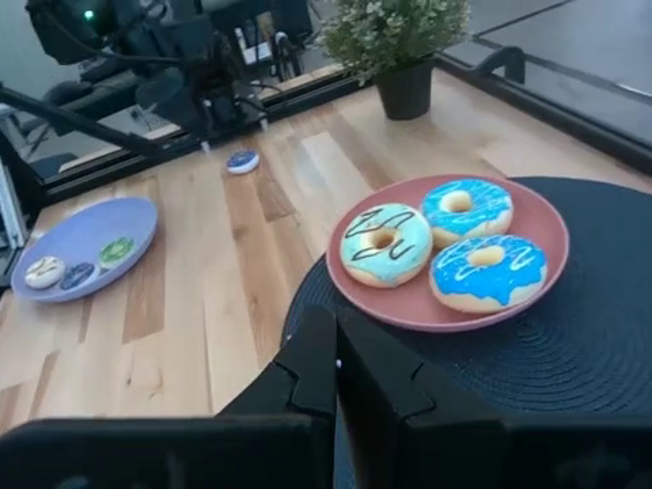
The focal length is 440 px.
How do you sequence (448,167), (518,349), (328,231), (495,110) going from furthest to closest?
(495,110) → (448,167) → (328,231) → (518,349)

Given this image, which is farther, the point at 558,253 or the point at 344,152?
the point at 344,152

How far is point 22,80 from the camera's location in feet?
10.800

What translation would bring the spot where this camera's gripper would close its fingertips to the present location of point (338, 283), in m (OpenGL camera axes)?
(0.008, -0.014, -0.263)

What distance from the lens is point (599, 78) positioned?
2316mm

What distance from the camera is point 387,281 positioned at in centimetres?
37.1

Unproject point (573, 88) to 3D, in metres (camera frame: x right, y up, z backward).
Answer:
(1.247, 0.787, -2.320)

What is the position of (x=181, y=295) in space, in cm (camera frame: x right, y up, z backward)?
(-15.3, -5.4, -45.3)

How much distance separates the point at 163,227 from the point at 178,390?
27.1cm

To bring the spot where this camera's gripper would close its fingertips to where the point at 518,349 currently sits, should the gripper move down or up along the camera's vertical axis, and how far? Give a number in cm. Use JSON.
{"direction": "down", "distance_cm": 5.5}

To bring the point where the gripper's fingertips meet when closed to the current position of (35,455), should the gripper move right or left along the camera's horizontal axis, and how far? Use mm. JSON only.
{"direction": "left", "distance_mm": 25}

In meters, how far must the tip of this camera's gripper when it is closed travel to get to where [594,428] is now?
0.076

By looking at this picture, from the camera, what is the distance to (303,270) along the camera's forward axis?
44.1cm

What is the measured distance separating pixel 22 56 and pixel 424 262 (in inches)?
157.27

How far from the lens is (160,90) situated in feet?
1.571

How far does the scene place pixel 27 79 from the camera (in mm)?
3292

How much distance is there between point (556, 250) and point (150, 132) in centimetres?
71.8

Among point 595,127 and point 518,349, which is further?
point 595,127

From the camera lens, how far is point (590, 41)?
8.710 feet

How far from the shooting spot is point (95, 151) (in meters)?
0.808

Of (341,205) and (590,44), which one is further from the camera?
(590,44)

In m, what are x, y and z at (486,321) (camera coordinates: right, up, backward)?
(0.109, -0.052, -0.308)

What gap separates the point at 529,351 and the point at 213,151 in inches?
22.15

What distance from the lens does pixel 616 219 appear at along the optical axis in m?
0.397

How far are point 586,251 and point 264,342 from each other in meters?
0.277

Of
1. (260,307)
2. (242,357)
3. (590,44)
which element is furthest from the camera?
(590,44)

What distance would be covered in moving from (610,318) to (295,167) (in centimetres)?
40.7
